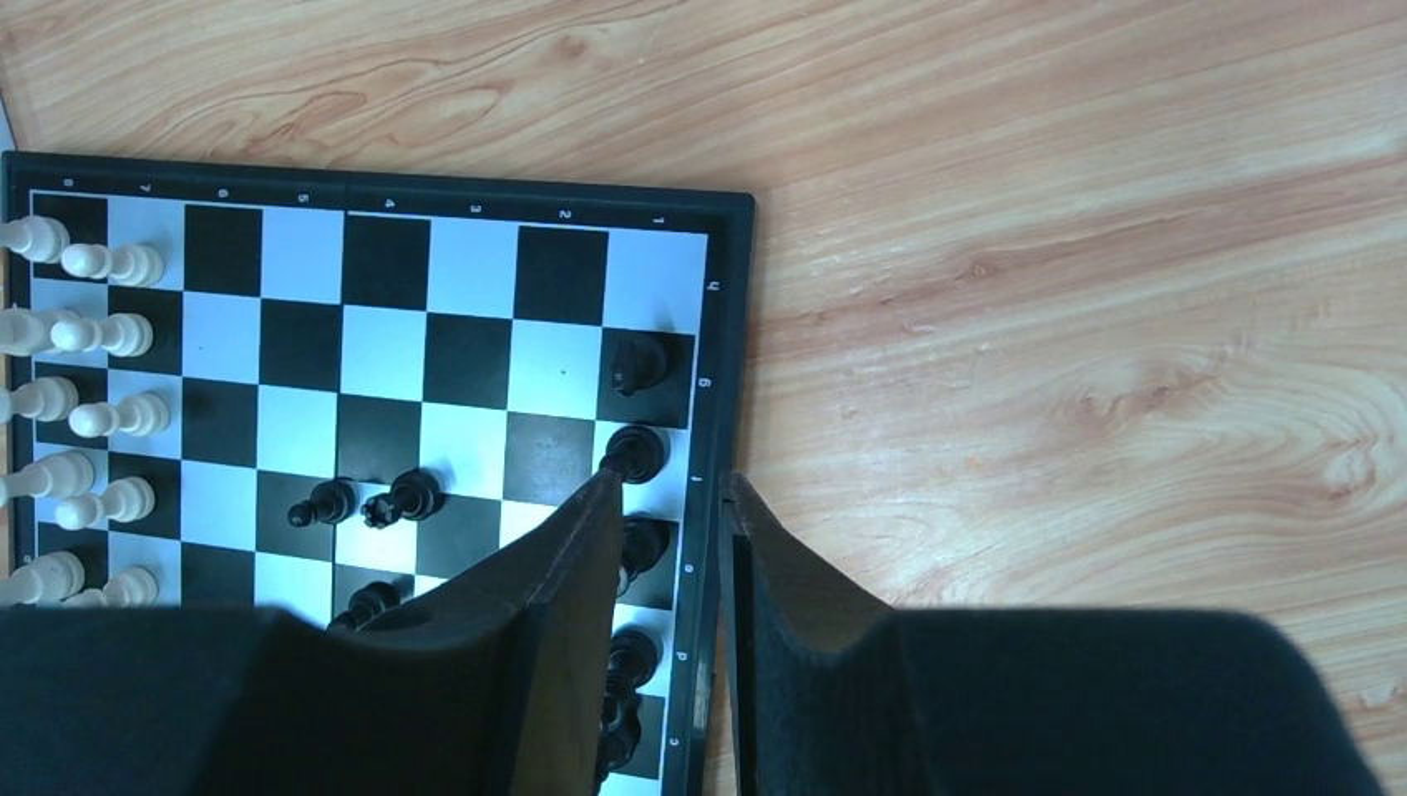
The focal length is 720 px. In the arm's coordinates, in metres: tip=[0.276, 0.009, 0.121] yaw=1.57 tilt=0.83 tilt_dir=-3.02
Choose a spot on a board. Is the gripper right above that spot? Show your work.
Board: pixel (389, 314)
Spot straight below the gripper: (717, 440)
Offset right in the picture ≈ -0.115 m
Offset up in the picture ≈ 0.043 m
Picture right, in the arm's axes = (cos(yaw), sin(yaw)) = (cos(1.57), sin(1.57)) = (0.001, 1.000)
Picture up, in the arm's axes = (-sin(yaw), cos(yaw)) = (-1.000, 0.001)
Move = offset right * picture right + offset up * picture up = -0.115 * (0.001, 1.000) + 0.043 * (-1.000, 0.001) = (-0.043, -0.115) m
Target = tip + move = (0.276, 0.009) + (-0.043, -0.115) = (0.233, -0.106) m
Distance to move = sqrt((-0.043)^2 + (-0.115)^2) = 0.123 m
Lined up (within 0.02 m)? 0.123 >= 0.02, so no
